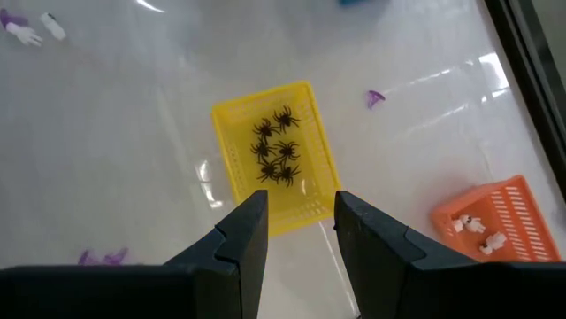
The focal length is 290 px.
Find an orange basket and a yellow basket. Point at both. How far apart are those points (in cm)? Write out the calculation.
Orange basket: pixel (500, 202), depth ≈ 38.3 cm
Yellow basket: pixel (302, 202), depth ≈ 36.2 cm
Offset across the image ≈ 26.9 cm
Depth offset = 38.3 − 36.2 = 2.1 cm
Total distance = √(offset across the image² + depth offset²) = √(26.9² + 2.1²) = 27.0 cm
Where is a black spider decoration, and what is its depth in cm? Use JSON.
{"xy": [262, 150], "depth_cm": 36.0}
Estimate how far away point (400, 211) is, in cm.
38.3
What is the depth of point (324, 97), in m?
0.377
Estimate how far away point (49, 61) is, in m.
0.339
